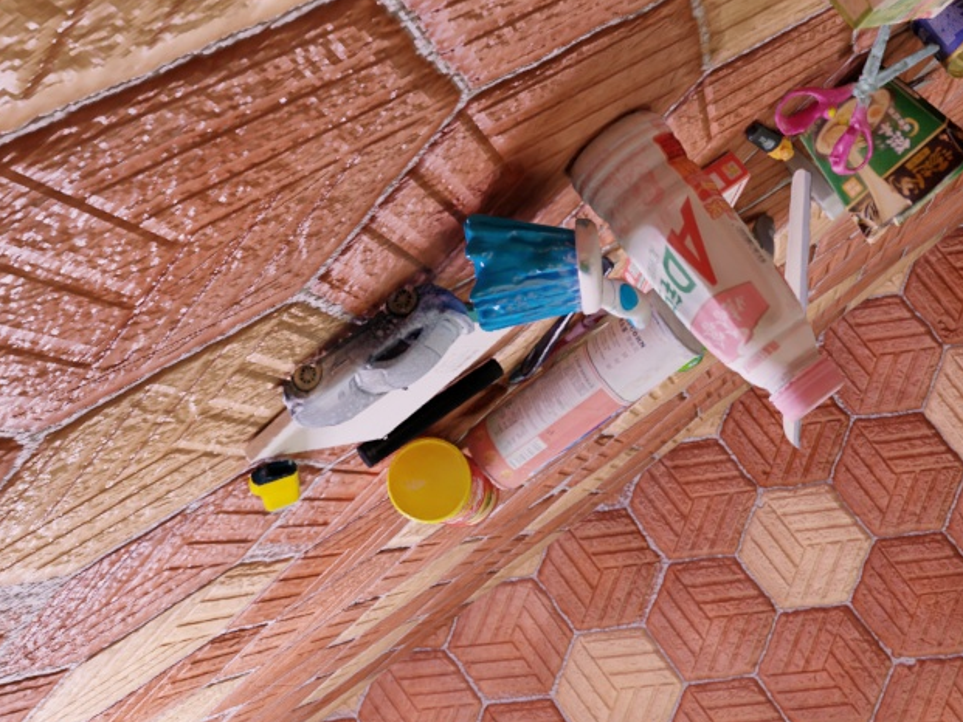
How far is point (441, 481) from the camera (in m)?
1.256
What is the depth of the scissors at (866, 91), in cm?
104.6
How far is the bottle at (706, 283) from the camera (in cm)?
82.4
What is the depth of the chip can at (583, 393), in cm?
123.2
